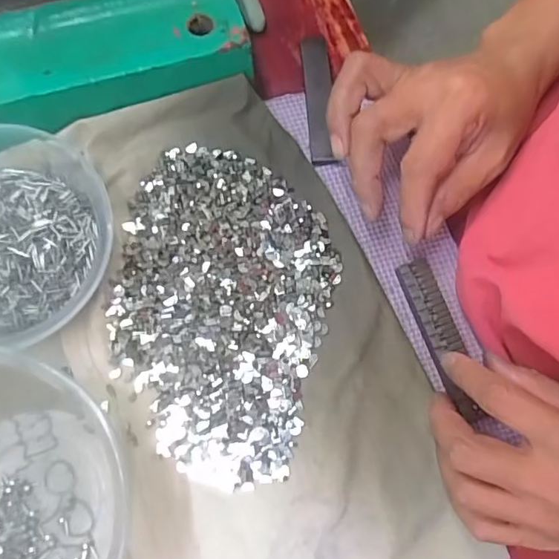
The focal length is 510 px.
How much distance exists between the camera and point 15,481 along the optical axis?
0.899ft

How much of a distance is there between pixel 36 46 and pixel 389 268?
9.23 inches

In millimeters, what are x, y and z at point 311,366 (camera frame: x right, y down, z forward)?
(18, 50, 286)

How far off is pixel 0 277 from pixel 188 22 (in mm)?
179

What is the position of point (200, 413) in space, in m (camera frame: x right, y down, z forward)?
(-0.043, 0.073, 0.271)

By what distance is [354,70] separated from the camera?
26.8 centimetres

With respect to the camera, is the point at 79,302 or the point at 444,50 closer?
the point at 79,302

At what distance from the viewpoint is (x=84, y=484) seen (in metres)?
0.274

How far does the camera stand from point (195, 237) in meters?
0.297

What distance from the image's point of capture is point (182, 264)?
0.960ft

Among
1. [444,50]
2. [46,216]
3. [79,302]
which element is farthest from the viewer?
[444,50]

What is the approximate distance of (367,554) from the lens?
0.832ft

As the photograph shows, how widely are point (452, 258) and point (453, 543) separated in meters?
0.166

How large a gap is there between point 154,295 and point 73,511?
0.125 metres

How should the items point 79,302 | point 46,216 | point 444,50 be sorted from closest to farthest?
point 79,302 < point 46,216 < point 444,50

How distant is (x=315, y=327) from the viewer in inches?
11.55

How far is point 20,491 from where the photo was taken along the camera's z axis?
27.2cm

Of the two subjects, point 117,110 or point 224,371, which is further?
point 117,110

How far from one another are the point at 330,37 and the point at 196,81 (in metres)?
0.120

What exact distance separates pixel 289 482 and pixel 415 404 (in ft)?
0.272

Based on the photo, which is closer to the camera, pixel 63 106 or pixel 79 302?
pixel 79 302

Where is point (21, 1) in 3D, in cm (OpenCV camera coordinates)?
(-13.9, -14.9, 29.8)

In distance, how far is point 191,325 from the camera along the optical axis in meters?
0.283
